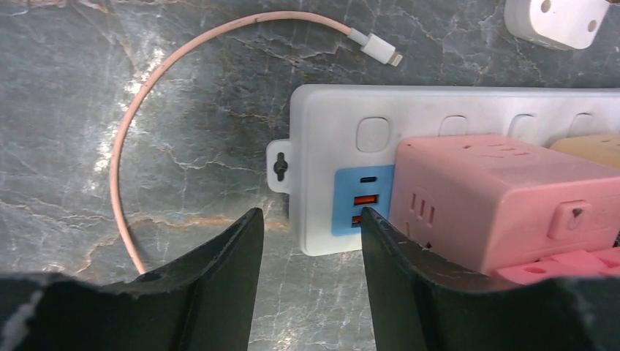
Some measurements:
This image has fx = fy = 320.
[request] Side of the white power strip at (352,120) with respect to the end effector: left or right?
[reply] right
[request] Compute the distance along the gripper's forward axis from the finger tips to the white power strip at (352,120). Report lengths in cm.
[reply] 2
